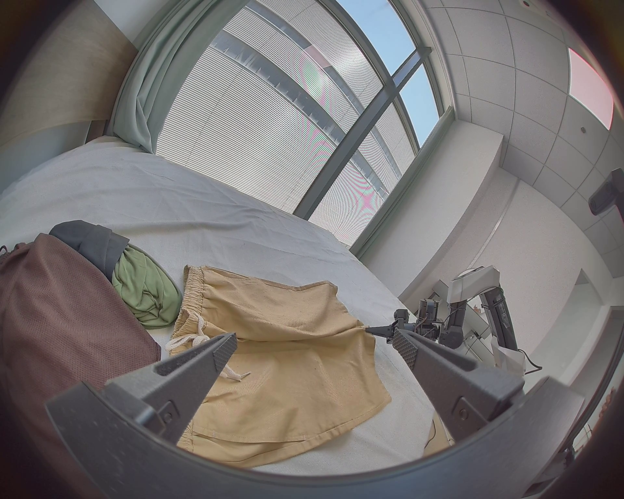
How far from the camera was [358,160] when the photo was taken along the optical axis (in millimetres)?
1545

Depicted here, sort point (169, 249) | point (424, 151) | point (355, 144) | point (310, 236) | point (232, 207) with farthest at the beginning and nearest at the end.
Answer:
point (424, 151)
point (355, 144)
point (310, 236)
point (232, 207)
point (169, 249)

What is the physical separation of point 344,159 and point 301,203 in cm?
57.5

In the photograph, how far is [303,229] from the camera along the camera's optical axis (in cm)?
118.0

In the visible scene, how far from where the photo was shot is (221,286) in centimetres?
27.6

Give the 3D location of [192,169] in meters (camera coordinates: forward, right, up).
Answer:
(0.900, -0.783, 0.531)

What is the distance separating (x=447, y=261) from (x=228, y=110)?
307.5 cm

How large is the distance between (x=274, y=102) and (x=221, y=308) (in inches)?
51.63

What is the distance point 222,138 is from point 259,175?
0.394 meters

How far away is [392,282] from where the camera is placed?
203.1cm

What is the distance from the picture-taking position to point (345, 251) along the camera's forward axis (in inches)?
57.15

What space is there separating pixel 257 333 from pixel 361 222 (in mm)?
2097

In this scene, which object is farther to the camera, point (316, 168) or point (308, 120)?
point (316, 168)

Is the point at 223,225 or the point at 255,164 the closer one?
the point at 223,225

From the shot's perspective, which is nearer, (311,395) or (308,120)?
(311,395)

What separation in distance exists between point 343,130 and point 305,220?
91.3 cm

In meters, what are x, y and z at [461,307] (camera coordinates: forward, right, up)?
(0.345, 0.403, -0.154)

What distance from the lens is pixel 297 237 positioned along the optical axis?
0.940 m

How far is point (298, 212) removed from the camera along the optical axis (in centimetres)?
159.2

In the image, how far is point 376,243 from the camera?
2219 mm

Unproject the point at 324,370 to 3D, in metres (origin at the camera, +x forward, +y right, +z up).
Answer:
(0.267, 0.023, -0.220)

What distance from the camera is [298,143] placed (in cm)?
121.4

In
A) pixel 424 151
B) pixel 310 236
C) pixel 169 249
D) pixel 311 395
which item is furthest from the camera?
pixel 424 151
